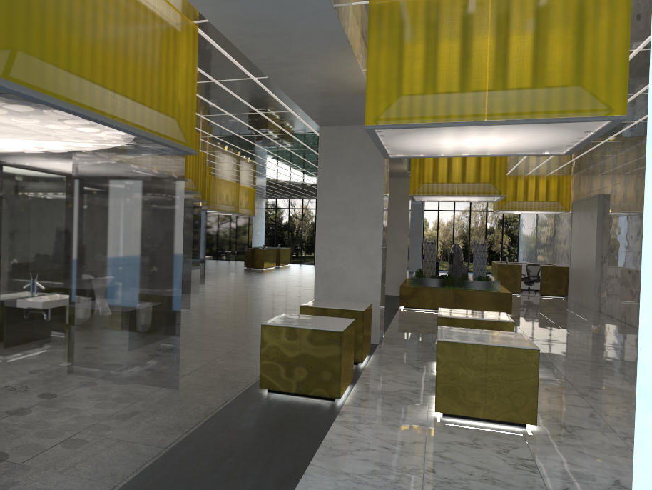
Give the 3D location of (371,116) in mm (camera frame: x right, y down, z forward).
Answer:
(608, -1815, 8987)

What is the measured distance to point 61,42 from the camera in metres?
5.92

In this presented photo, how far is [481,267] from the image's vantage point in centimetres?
2572

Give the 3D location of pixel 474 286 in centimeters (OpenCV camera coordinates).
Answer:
(510, 149, 2371)

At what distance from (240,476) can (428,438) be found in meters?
2.96

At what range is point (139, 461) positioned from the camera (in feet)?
21.4

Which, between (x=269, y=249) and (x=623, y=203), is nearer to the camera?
(x=623, y=203)

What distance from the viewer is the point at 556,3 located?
339 inches

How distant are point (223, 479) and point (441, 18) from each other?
6.58m

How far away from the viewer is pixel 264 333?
9.88 metres

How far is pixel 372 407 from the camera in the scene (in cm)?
976

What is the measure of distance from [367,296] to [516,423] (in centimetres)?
661

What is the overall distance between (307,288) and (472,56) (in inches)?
878

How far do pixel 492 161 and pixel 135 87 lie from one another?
17.3 m

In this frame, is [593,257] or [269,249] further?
[269,249]

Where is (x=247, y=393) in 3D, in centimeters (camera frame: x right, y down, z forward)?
(-126, 241, 988)

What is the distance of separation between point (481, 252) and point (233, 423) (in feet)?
62.5

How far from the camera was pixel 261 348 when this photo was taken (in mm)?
9893

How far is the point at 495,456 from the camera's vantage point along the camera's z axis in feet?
26.6

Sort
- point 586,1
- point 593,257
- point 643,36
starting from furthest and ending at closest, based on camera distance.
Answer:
1. point 593,257
2. point 643,36
3. point 586,1

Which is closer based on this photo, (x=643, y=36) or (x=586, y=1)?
(x=586, y=1)

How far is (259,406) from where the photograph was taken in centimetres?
924

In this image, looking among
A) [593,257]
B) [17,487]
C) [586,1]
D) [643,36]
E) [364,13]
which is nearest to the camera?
[17,487]
